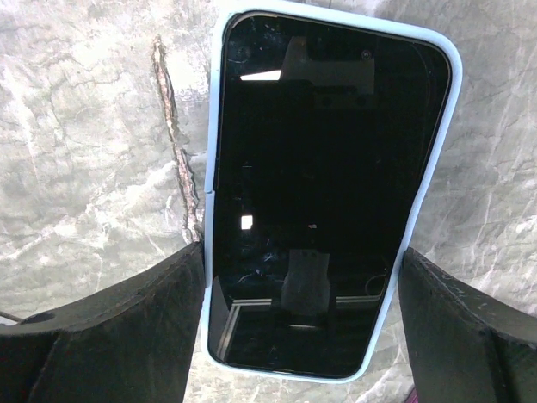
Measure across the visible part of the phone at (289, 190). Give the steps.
Actual span ≈ 7.6 cm
Endpoints: (206, 175), (417, 214)
Span in the image = √((417 - 206)² + (214 - 175)²) = 215 px
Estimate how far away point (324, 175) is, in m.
0.13
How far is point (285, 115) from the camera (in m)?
0.12
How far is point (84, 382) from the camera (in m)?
0.07
